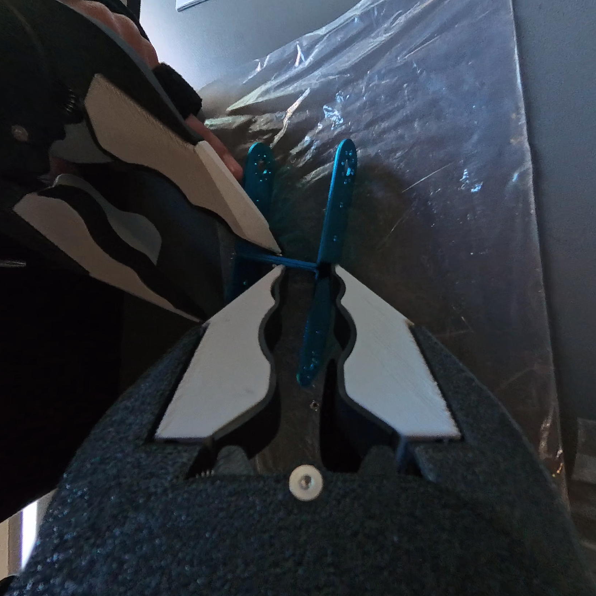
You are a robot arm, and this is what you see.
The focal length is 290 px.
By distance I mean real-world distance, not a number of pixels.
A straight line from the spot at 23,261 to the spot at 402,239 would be 26 centimeters long.
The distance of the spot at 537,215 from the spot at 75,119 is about 20 centimeters.
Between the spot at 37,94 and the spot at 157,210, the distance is 13 centimeters.
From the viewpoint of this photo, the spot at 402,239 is 15 centimeters away.
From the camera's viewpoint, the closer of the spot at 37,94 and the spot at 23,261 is the spot at 37,94.
